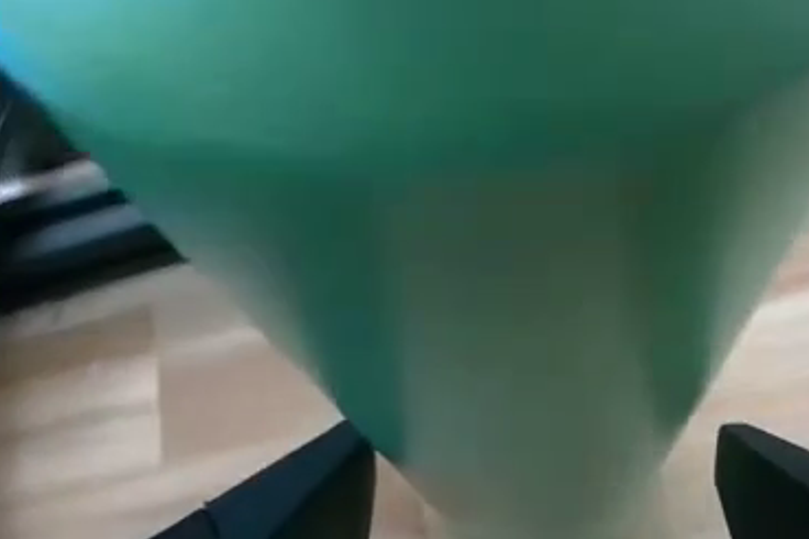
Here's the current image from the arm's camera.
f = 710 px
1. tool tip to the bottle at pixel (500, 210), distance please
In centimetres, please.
7.7 centimetres
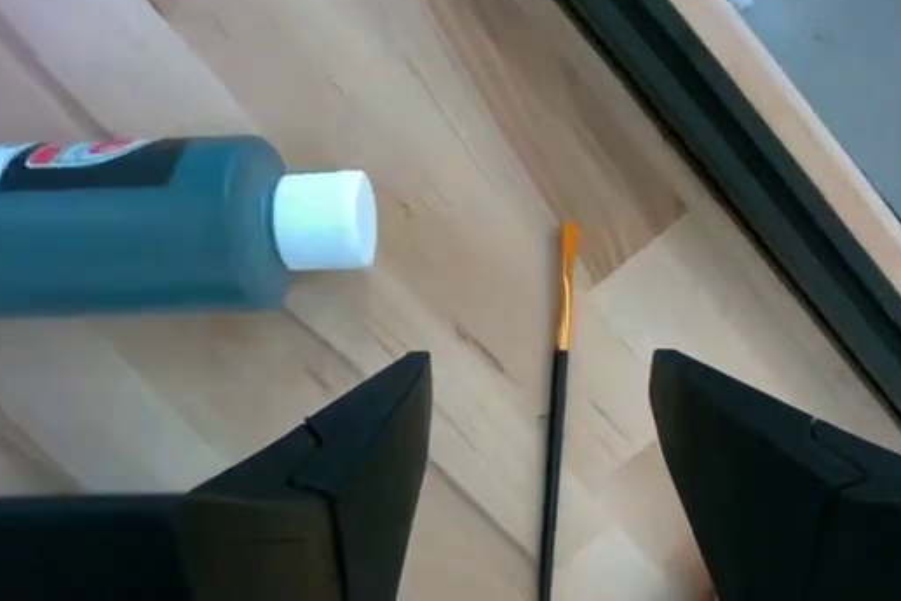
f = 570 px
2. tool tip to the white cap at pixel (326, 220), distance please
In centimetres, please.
8.0 centimetres
